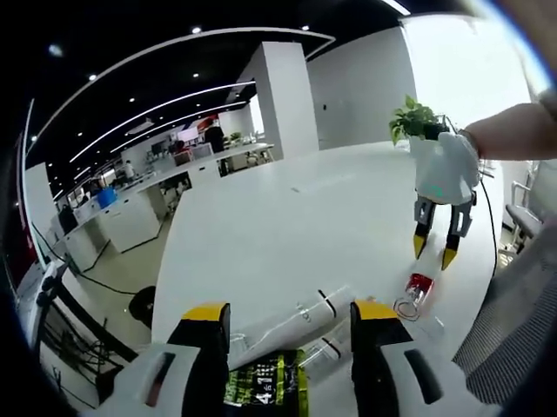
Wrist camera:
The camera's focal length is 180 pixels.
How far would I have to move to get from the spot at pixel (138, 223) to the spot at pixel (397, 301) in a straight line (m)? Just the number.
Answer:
2.73
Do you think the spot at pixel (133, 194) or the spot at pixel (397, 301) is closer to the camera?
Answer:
spot at pixel (397, 301)
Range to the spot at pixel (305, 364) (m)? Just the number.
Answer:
0.14
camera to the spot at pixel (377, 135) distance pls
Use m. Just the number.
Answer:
2.29
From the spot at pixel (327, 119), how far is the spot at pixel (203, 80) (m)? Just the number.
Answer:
3.07
